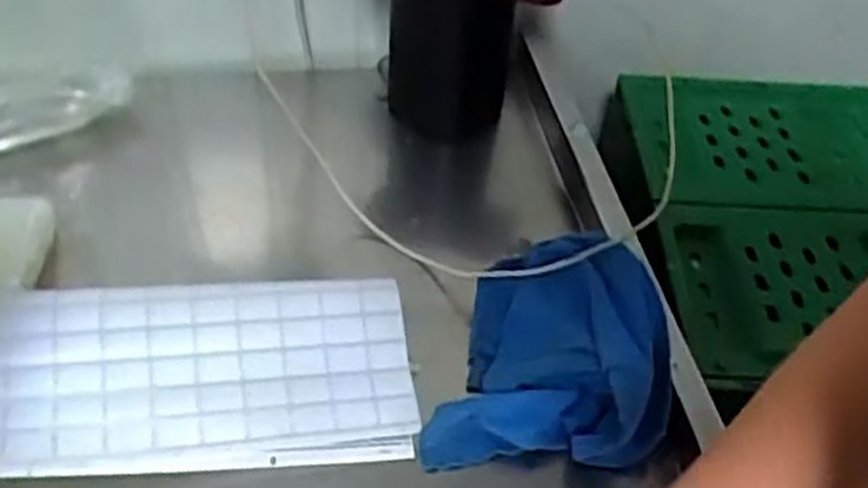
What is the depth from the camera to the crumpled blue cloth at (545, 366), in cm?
60.7
